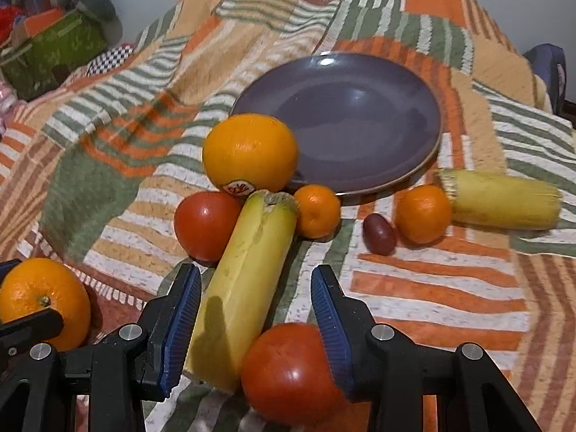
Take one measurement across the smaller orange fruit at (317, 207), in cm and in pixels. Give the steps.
Actual span ≈ 3.4 cm
Endpoints: (316, 184), (320, 238)
Span in pixels = √((320 - 316)² + (238 - 184)²) = 54 px
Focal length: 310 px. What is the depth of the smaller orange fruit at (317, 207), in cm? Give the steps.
Depth = focal length · actual span / span in pixels = 310 · 3.4 / 54 = 19.5 cm
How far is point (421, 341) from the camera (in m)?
0.131
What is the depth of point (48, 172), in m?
0.309
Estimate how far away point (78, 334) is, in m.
0.159
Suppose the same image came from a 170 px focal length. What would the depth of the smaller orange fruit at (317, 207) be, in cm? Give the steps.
Depth = focal length · actual span / span in pixels = 170 · 3.4 / 54 = 10.7 cm
